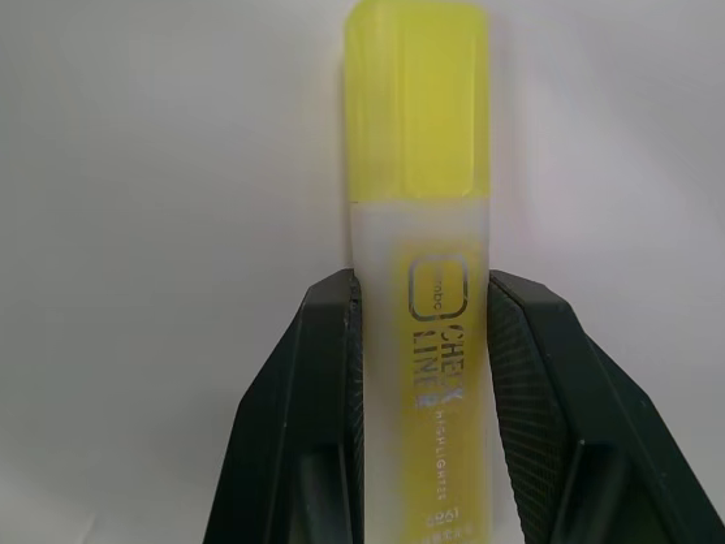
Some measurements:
Q: Would you say the point at 486,516 is behind the point at 529,333, depth-wise, from the camera's view?
A: Yep.
Q: how far is the point at 477,89 from the point at 529,333 in real life
Give it in centimetres. Just the number.
A: 4.1
Q: The yellow highlighter @ 418,117 — depth? Give it in centimetres. Just the number.
A: 8.3
